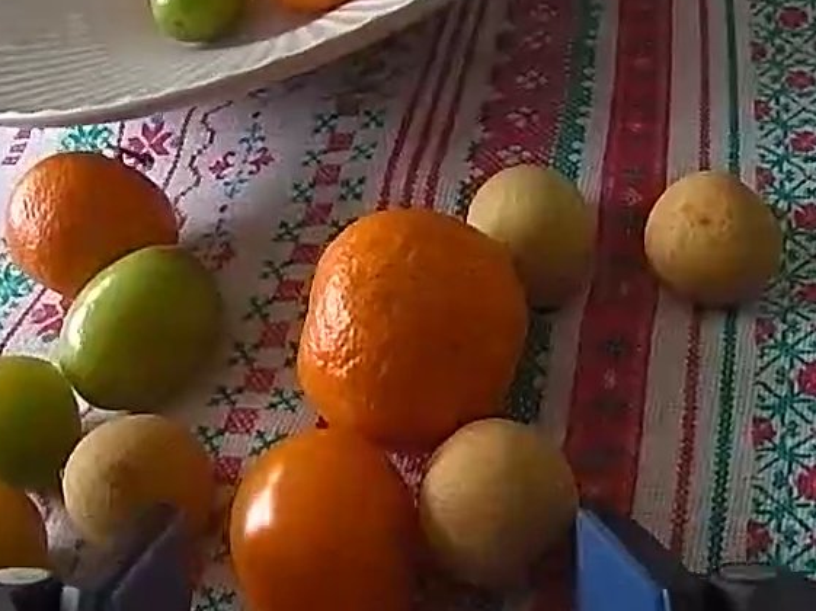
In Hebrew reading order, which of the brown fruit at column 496, row 501 or the orange tomato at column 325, row 538 would be read last?

the orange tomato

Seen from the camera, in which direction would pushing the orange tomato at column 325, row 538 sideways first bring it nearer to the brown fruit at column 496, row 501: left or right?

right

